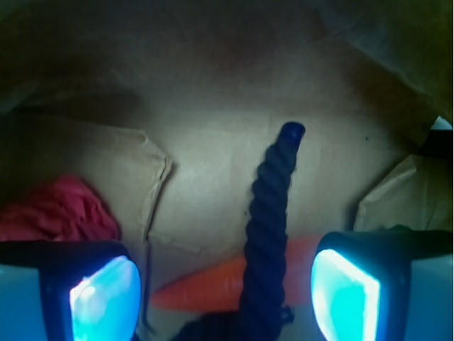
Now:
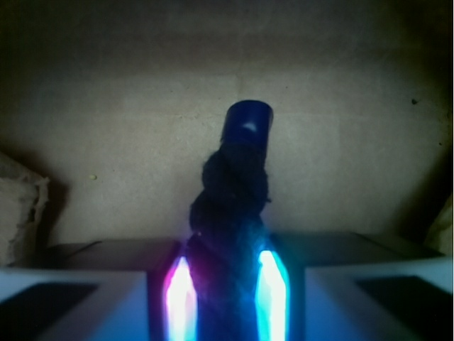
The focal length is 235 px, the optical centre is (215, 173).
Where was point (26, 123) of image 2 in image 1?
[155, 128]
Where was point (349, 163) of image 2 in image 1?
[324, 169]
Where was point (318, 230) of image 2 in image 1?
[304, 203]
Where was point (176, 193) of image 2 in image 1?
[231, 174]
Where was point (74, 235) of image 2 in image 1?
[175, 190]
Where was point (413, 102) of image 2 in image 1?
[366, 139]
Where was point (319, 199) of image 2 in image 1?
[306, 186]
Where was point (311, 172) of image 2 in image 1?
[302, 171]
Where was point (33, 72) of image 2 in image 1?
[162, 101]
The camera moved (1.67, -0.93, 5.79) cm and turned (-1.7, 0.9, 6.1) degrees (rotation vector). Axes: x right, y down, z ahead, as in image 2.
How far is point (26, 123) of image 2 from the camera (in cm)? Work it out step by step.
Same point in image 1: (155, 128)
Lens distortion: too large to triangulate
Estimated depth ≈ 6.0 cm
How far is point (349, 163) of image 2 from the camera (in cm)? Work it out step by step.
Same point in image 1: (324, 169)
Lens distortion: small
Corrected for the turn = (324, 169) rotated by (1.7, -0.9, -6.1) degrees = (318, 151)
Parallax in x = 318 − 349 = -31 px
Pixels from centre = 318 − 215 = 103 px
Depth = (focal length × move right − pixels from centre × move ahead) ÷ parallax = (235 × 1.67 − 103 × 5.79) ÷ (-31) = (392.45 − 596.37) ÷ (-31) = -203.92 ÷ (-31) = 6.6 cm
